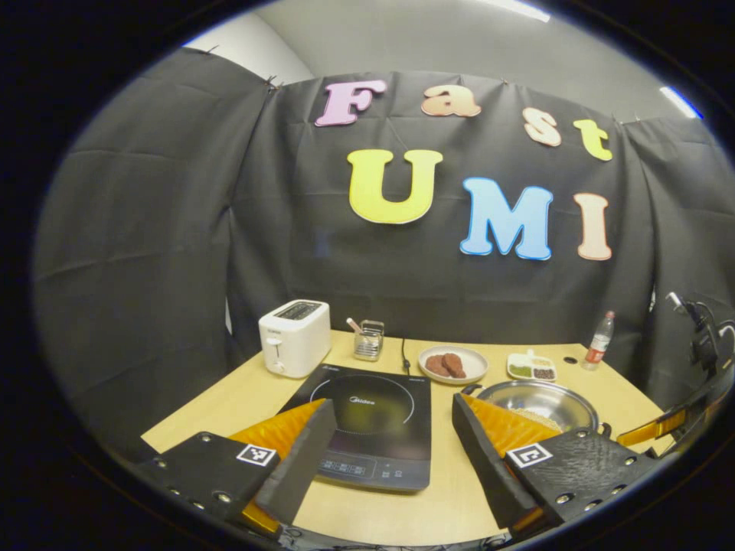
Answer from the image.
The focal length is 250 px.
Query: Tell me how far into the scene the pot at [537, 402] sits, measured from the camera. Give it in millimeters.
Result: 423 millimeters
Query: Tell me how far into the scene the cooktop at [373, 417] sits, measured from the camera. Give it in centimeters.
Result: 39.6 centimeters
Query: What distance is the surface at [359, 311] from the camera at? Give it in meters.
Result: 0.952 meters
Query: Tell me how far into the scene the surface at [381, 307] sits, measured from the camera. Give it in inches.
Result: 36.8 inches
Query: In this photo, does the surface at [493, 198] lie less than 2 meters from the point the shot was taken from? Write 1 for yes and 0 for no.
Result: 1
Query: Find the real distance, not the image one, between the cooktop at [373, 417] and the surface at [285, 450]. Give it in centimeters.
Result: 38.5 centimeters
